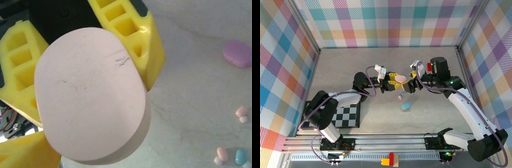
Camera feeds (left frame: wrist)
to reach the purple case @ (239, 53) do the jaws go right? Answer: yes
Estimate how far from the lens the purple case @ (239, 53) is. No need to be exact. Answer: 39cm
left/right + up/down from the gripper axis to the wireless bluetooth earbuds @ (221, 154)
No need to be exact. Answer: 10cm right, 20cm down
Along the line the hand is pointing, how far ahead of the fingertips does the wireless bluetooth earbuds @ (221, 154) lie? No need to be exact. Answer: 16cm
